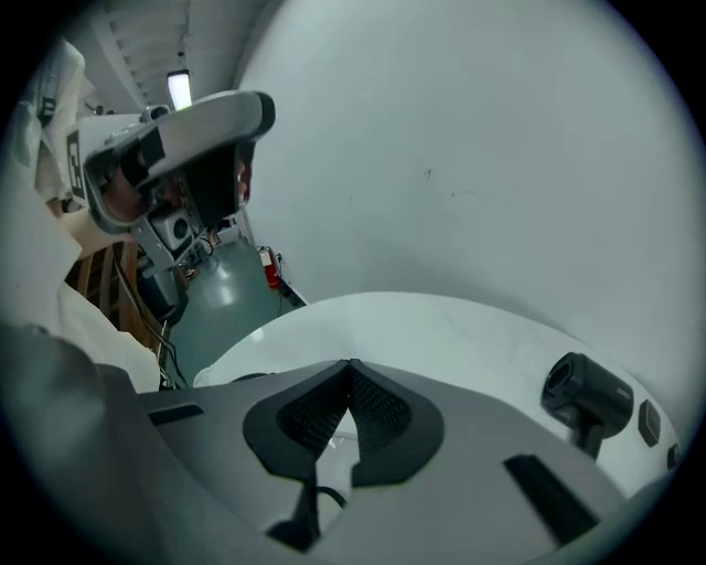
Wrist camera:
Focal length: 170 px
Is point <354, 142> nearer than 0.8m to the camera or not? yes
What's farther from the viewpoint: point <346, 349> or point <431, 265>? point <431, 265>
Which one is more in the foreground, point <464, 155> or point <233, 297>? point <464, 155>
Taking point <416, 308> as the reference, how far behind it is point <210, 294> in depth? roughly 1.671m
